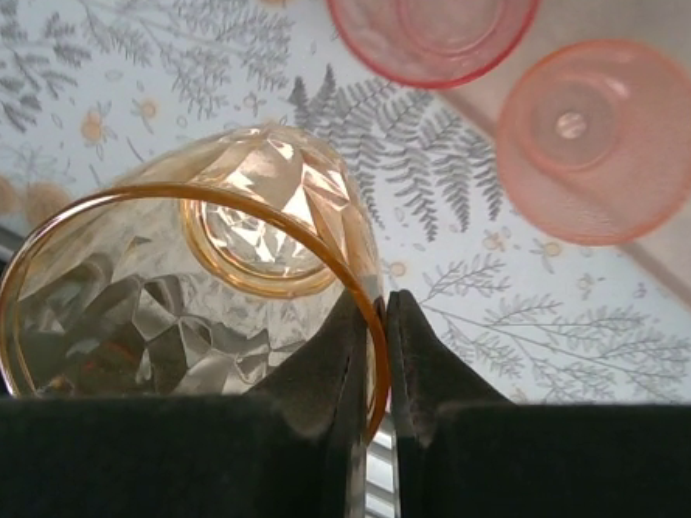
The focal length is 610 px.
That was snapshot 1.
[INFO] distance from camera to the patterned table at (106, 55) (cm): 36.7
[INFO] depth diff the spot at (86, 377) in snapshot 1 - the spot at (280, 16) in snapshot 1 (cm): -18.2
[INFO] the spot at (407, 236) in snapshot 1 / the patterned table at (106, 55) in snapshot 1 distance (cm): 21.0
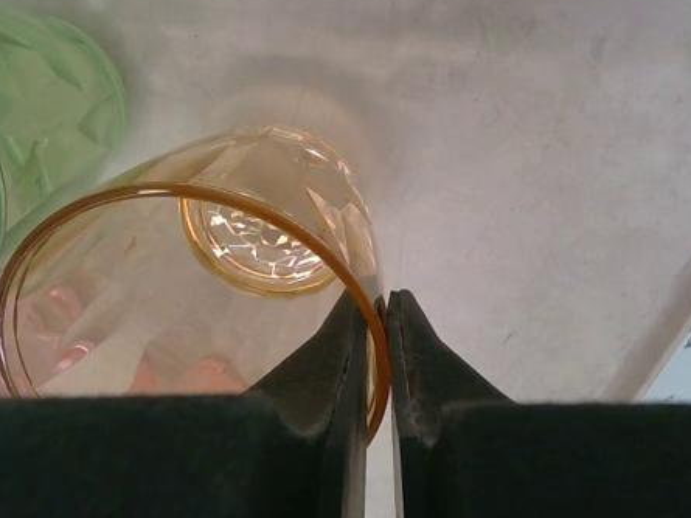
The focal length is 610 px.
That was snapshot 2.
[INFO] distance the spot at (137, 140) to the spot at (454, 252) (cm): 12.2
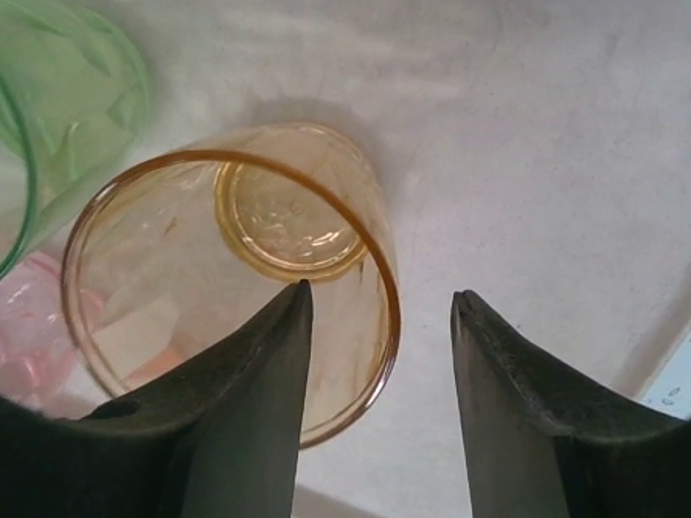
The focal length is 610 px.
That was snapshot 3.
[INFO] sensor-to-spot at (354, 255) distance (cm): 23.1
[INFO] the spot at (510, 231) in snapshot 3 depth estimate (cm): 22.6
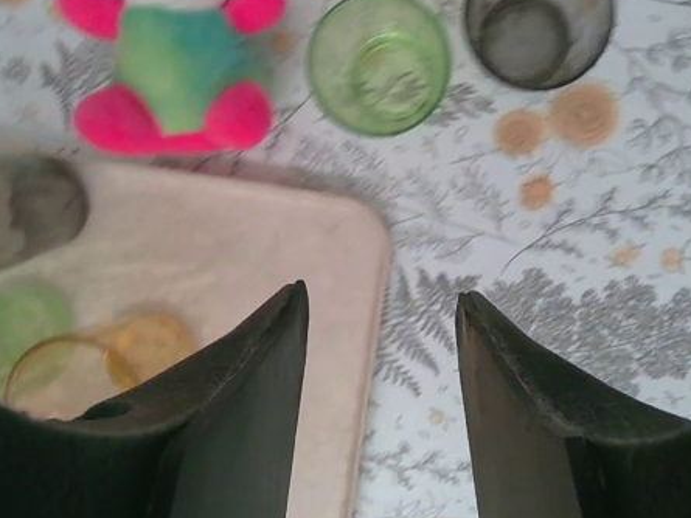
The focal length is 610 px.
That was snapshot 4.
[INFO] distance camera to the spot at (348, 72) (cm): 37.6
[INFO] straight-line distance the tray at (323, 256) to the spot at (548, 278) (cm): 14.5
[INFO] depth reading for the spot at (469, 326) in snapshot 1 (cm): 35.9
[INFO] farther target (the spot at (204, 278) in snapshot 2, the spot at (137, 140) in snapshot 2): spot at (137, 140) in snapshot 2
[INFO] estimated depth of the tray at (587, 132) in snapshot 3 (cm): 20.8
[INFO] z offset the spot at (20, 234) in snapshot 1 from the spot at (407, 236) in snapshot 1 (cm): 7.0
